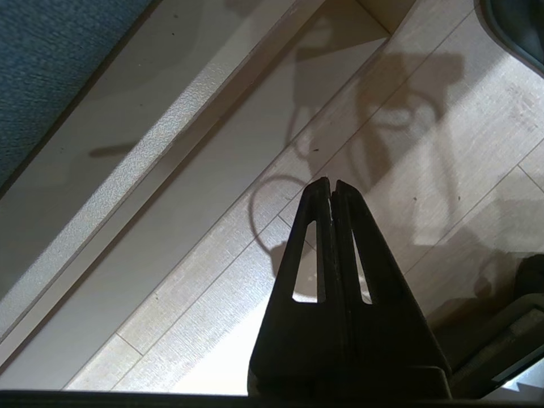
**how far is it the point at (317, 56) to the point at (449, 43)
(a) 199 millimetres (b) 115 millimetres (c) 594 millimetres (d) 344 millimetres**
a

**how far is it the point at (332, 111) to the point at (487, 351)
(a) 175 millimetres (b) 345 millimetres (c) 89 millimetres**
b

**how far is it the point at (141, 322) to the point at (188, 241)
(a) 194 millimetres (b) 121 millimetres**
a

